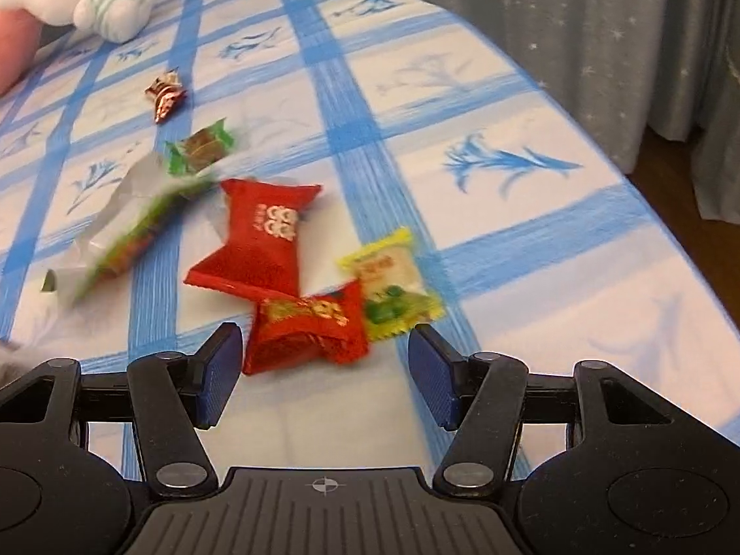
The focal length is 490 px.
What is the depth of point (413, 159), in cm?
24.3
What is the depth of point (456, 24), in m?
0.332
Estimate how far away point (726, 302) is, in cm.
81.5
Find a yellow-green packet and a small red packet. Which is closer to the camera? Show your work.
Yellow-green packet: pixel (396, 300), depth ≈ 17.7 cm
Small red packet: pixel (254, 267), depth ≈ 19.9 cm
Compare the depths: 17.7 < 19.9
Closer: yellow-green packet
